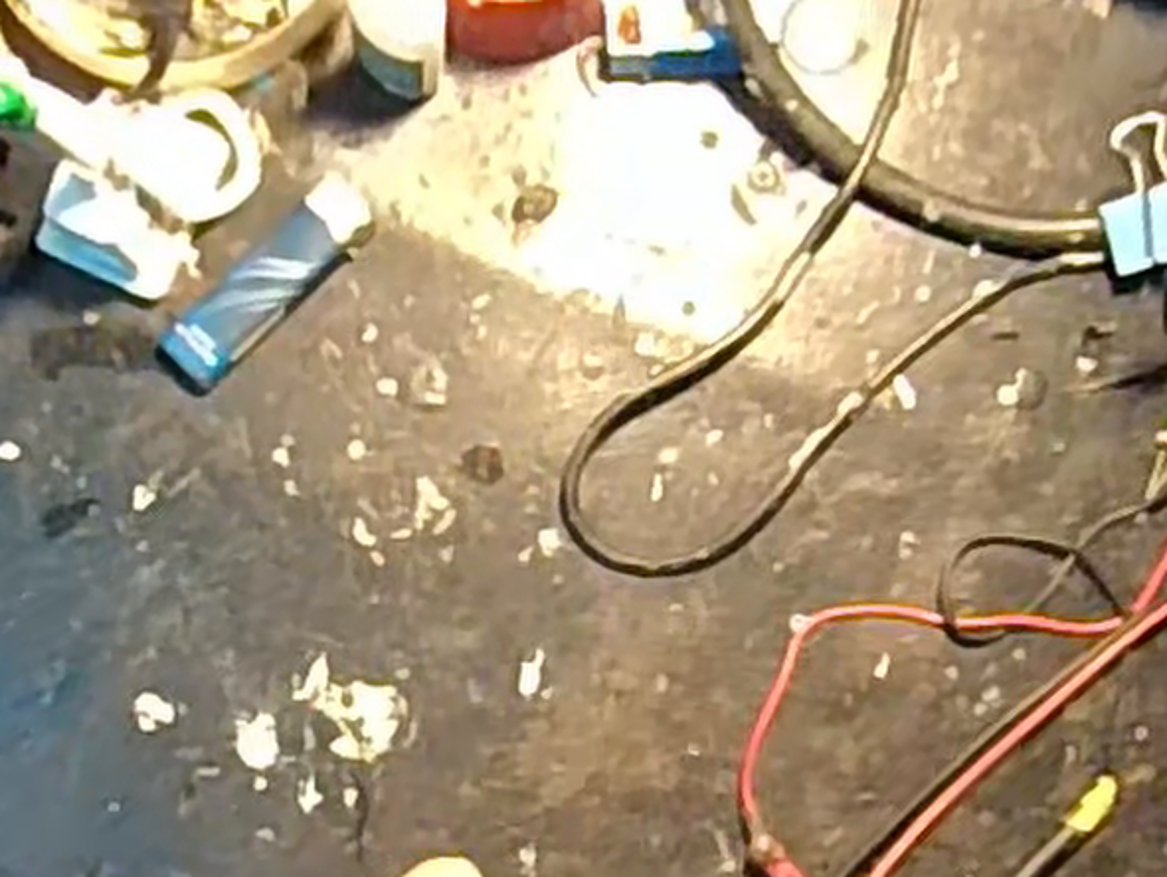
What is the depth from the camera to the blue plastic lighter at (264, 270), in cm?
52.6
